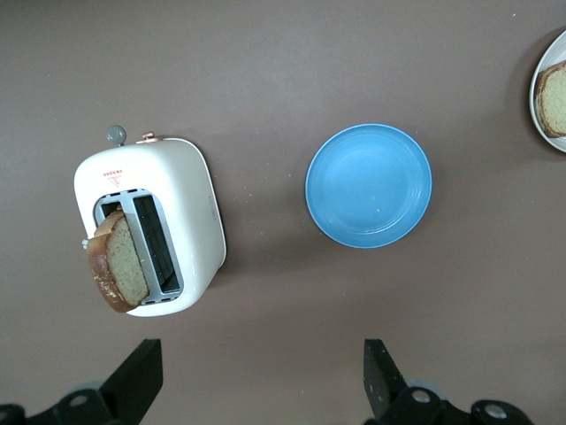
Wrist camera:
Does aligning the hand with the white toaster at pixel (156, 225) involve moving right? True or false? False.
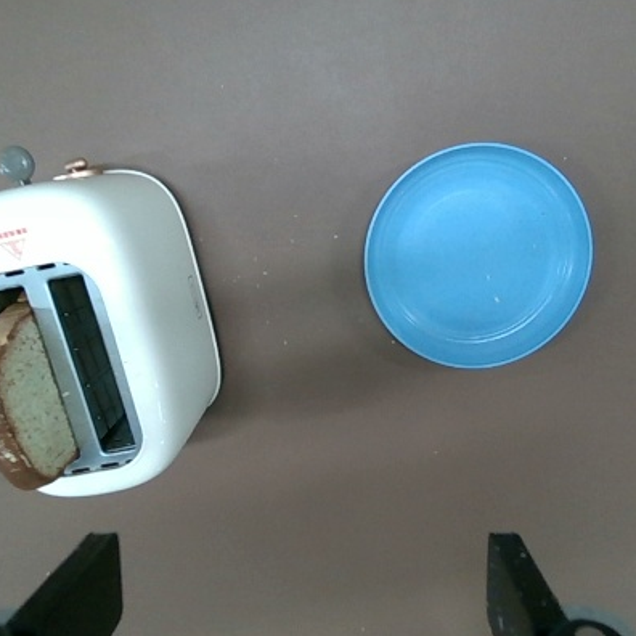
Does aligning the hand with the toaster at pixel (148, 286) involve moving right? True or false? False.
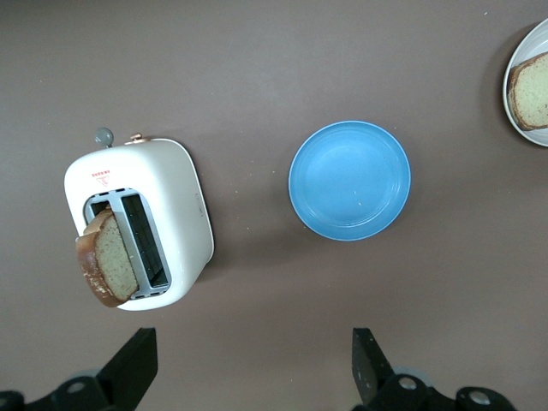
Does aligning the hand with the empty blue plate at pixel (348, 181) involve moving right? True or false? True.
